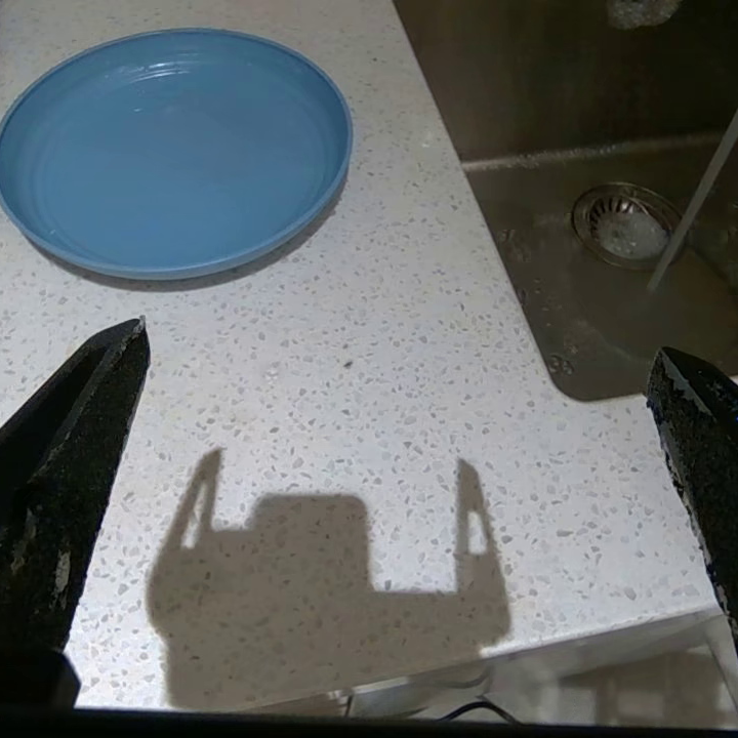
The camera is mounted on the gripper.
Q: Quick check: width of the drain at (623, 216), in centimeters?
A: 10.3 cm
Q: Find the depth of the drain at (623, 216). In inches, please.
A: 27.9 in
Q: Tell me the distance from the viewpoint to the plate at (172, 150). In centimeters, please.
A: 40.2 cm
